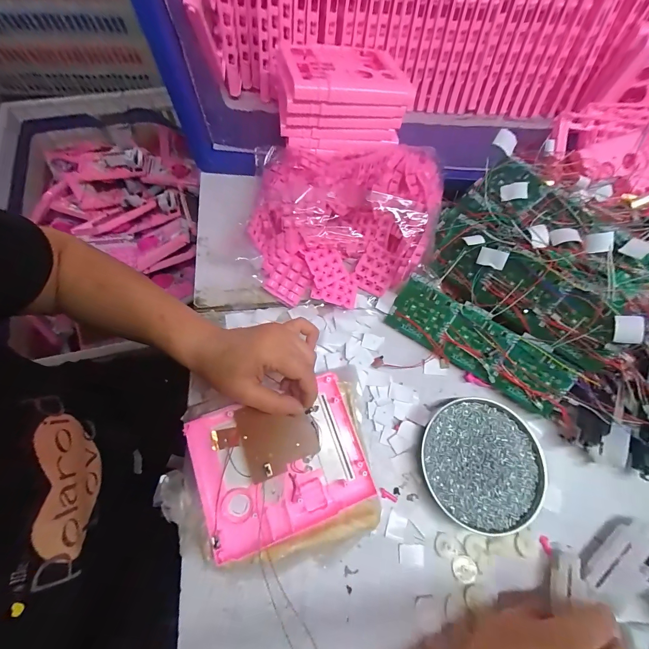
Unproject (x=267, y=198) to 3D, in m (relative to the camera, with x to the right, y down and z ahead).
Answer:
(-0.073, -0.161, 0.401)

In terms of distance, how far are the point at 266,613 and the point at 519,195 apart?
53.7 centimetres

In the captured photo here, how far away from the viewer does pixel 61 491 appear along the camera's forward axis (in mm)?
229

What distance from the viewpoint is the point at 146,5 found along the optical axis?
32.5 cm

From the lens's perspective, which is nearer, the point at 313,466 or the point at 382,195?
the point at 313,466

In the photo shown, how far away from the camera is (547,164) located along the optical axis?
0.389 meters

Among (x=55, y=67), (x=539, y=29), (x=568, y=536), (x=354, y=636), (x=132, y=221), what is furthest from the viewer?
(x=55, y=67)

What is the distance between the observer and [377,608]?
12.24 inches

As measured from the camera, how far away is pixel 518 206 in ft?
1.272

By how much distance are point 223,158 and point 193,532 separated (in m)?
0.495

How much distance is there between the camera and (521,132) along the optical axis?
522 mm

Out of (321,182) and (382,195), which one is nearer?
(382,195)

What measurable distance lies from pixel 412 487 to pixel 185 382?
1.062ft

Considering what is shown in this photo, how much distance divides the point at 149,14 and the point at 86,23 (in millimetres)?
1539

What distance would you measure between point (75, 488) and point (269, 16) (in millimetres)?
591

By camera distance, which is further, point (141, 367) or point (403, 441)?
point (141, 367)

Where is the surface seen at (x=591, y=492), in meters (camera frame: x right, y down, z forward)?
(0.307, 0.194, 0.360)

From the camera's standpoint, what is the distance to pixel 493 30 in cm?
44.0

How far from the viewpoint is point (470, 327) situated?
0.383 meters

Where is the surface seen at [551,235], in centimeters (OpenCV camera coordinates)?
(25.7, -10.0, 35.4)

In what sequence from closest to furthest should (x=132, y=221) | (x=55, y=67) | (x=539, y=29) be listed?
(x=539, y=29)
(x=132, y=221)
(x=55, y=67)

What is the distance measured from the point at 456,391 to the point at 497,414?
0.051 m

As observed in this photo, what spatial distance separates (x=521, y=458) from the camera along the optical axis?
1.149 feet
